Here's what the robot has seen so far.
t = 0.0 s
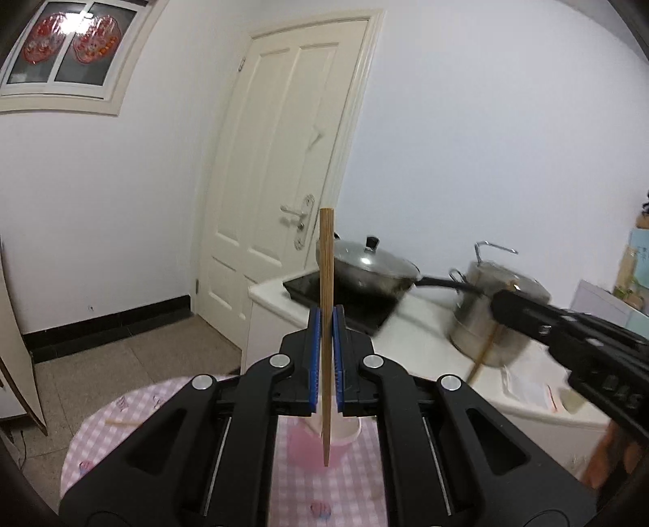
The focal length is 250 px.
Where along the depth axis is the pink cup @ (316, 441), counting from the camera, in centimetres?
23.3 centimeters

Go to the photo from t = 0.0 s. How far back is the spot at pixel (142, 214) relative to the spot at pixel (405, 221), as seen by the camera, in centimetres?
22.7 centimeters

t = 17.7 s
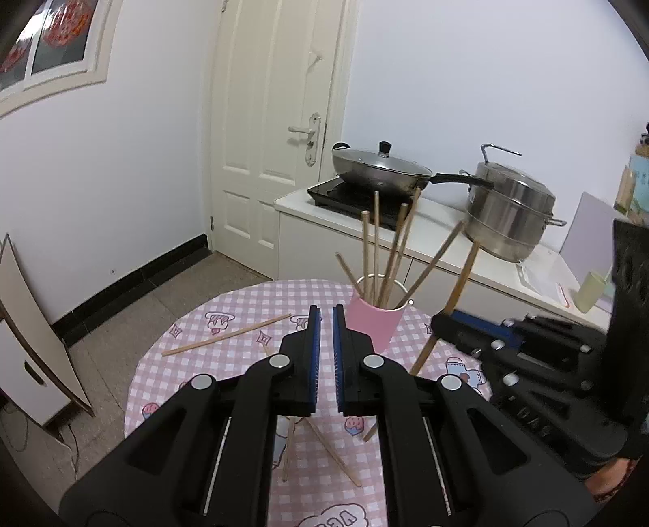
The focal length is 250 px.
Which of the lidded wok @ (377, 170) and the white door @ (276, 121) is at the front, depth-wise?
the lidded wok

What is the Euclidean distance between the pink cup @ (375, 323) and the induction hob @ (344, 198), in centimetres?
42.0 centimeters

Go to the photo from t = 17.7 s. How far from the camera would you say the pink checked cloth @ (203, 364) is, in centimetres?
31.5 centimeters

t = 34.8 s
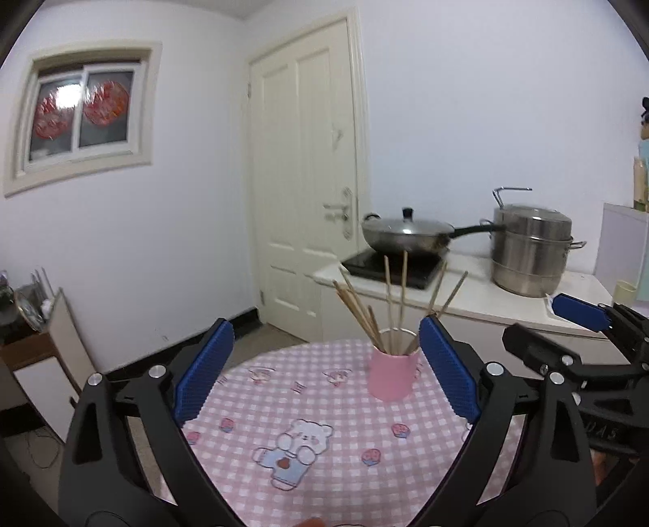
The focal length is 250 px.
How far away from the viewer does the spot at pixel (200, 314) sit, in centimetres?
157.0 centimeters

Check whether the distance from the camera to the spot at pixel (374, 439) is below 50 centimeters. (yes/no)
yes

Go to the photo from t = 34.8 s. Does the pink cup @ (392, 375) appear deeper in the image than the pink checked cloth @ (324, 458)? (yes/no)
yes

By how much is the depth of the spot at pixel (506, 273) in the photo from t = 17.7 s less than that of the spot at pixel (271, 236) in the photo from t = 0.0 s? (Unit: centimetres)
71.1 centimeters

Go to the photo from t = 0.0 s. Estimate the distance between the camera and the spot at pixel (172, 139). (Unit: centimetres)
115.6 centimeters

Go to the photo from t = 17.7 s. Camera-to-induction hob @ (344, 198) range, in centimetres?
67.5 centimeters

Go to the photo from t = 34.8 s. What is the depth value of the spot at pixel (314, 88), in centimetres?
118.5 centimeters

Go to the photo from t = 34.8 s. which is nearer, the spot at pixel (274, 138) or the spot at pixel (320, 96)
the spot at pixel (320, 96)

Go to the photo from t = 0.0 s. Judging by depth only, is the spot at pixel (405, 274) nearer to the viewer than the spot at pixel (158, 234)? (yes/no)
yes

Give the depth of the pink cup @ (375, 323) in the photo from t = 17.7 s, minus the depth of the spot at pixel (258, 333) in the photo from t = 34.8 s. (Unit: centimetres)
-149.7 centimeters

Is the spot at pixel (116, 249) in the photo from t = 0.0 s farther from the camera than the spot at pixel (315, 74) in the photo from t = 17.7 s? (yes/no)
yes

